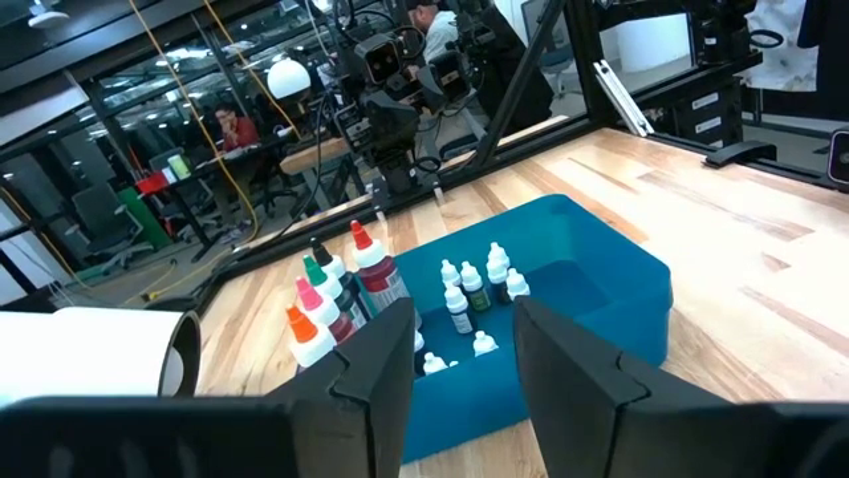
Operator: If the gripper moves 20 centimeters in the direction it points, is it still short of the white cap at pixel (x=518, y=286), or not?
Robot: yes
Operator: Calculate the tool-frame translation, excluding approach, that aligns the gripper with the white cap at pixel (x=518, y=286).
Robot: right 2.7 inches; down 4.4 inches
